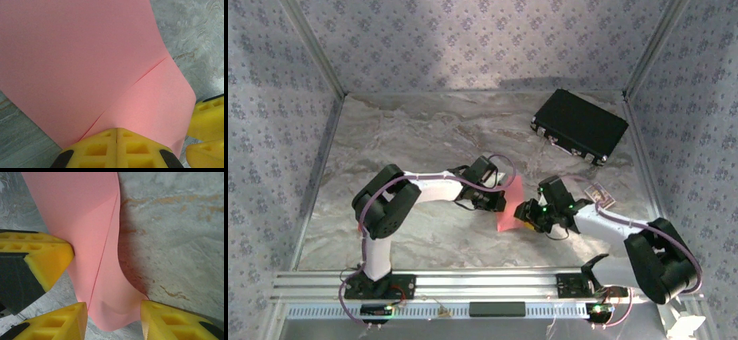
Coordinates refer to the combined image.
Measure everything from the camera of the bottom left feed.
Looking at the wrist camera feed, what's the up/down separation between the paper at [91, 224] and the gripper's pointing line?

Aligning the fingers with the paper at [91, 224], as seen in the wrist camera, takes a vertical move of 50mm up.

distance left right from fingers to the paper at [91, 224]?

Measured left/right from the fingertips, the paper at [91, 224] sits 16mm to the left.

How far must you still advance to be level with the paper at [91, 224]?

Along where the gripper points, the separation between its tips and the paper at [91, 224] is 29mm.

